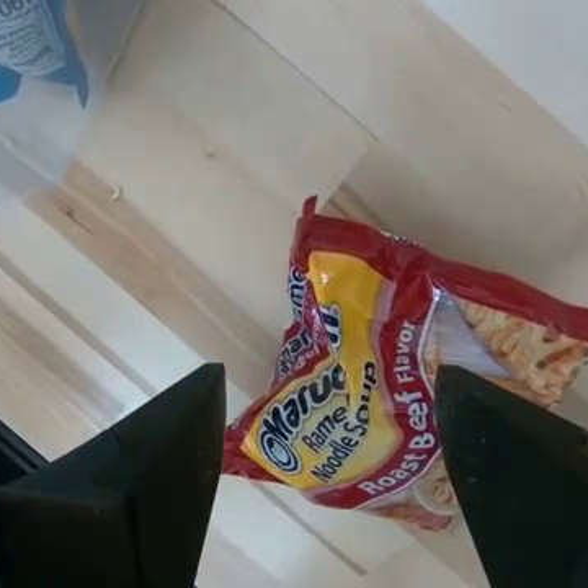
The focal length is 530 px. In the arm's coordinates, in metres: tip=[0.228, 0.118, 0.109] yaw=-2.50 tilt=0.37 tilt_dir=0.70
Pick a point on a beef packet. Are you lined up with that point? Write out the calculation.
Beef packet: at (404, 311)
Spot straight below the gripper: (388, 293)
Offset right in the picture ≈ 0.005 m
Offset up in the picture ≈ -0.005 m
Picture right, in the arm's axes = (cos(yaw), sin(yaw)) = (cos(-2.50), sin(-2.50)) = (-0.801, -0.598)
Picture up, in the arm's axes = (-sin(yaw), cos(yaw)) = (0.598, -0.801)
Move = offset right · picture right + offset up · picture up = 0.005 · (-0.801, -0.598) + (-0.005) · (0.598, -0.801) = (-0.007, 0.001) m
Goal = tip + move = (0.228, 0.118) + (-0.007, 0.001) = (0.221, 0.119) m
Length of the move = √((-0.007)² + 0.001²) = 0.007 m
Lined up (within 0.02 m)? 0.007 < 0.02, so yes
